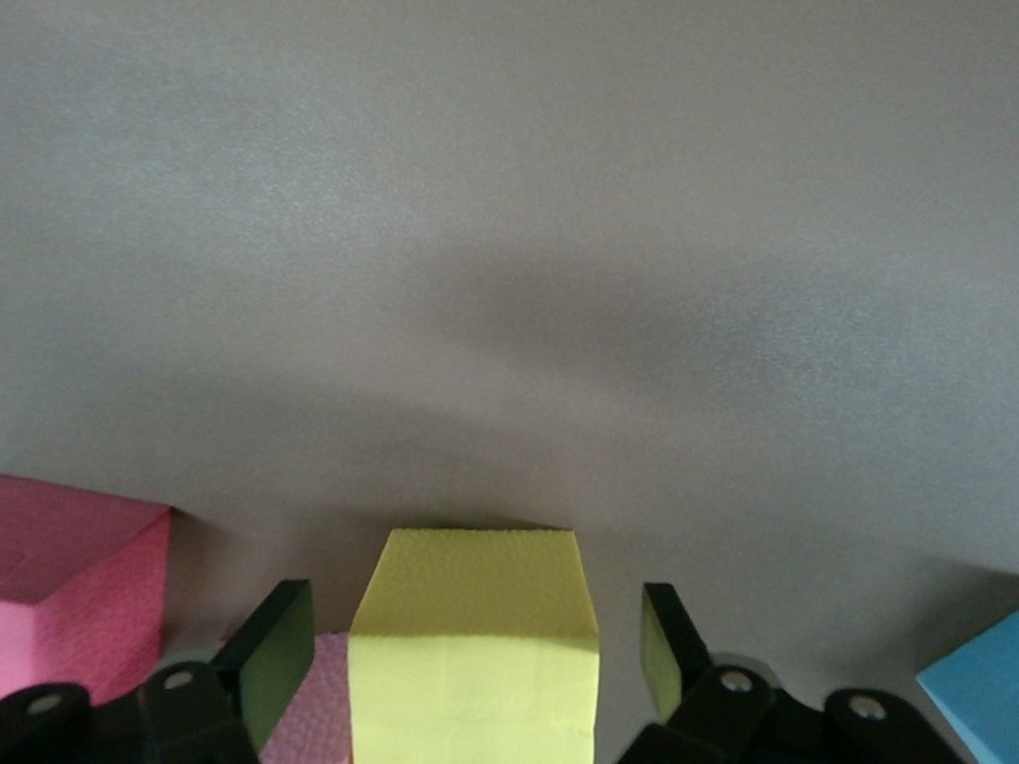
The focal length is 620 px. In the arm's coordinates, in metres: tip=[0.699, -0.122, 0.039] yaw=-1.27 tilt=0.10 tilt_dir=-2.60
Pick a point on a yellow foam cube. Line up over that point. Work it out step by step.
Yellow foam cube: pixel (472, 648)
Spot straight below the gripper: (475, 622)
Error right in the picture ~ 0.000 m
Error up in the picture ~ 0.003 m
Picture right, in the arm's axes = (cos(yaw), sin(yaw)) = (cos(-1.27), sin(-1.27)) = (0.296, -0.955)
Picture up, in the arm's axes = (-sin(yaw), cos(yaw)) = (0.955, 0.296)
Move = error right * picture right + error up * picture up = 0.000 * (0.296, -0.955) + 0.003 * (0.955, 0.296) = (0.003, 0.001) m
Target = tip + move = (0.699, -0.122) + (0.003, 0.001) = (0.702, -0.121) m
Length of the move = sqrt(0.003**2 + 0.001**2) = 0.003 m
Lined up to begin with (within 0.02 m)? 0.003 < 0.02, so yes
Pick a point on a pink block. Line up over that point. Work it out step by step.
Pink block: pixel (83, 553)
Spot straight below the gripper: (475, 622)
Error right in the picture ~ -0.107 m
Error up in the picture ~ 0.019 m
Picture right, in the arm's axes = (cos(yaw), sin(yaw)) = (cos(-1.27), sin(-1.27)) = (0.296, -0.955)
Picture up, in the arm's axes = (-sin(yaw), cos(yaw)) = (0.955, 0.296)
Move = error right * picture right + error up * picture up = -0.107 * (0.296, -0.955) + 0.019 * (0.955, 0.296) = (-0.014, 0.108) m
Target = tip + move = (0.699, -0.122) + (-0.014, 0.108) = (0.685, -0.014) m
Length of the move = sqrt((-0.014)**2 + 0.108**2) = 0.109 m
Lined up to begin with (within 0.02 m)? 0.109 >= 0.02, so no
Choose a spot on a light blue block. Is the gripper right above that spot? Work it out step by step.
Light blue block: pixel (975, 683)
Spot straight below the gripper: (475, 622)
Error right in the picture ~ 0.164 m
Error up in the picture ~ -0.046 m
Picture right, in the arm's axes = (cos(yaw), sin(yaw)) = (cos(-1.27), sin(-1.27)) = (0.296, -0.955)
Picture up, in the arm's axes = (-sin(yaw), cos(yaw)) = (0.955, 0.296)
Move = error right * picture right + error up * picture up = 0.164 * (0.296, -0.955) + (-0.046) * (0.955, 0.296) = (0.005, -0.170) m
Target = tip + move = (0.699, -0.122) + (0.005, -0.170) = (0.704, -0.292) m
Length of the move = sqrt(0.005**2 + (-0.170)**2) = 0.170 m
Lined up (within 0.02 m)? 0.170 >= 0.02, so no
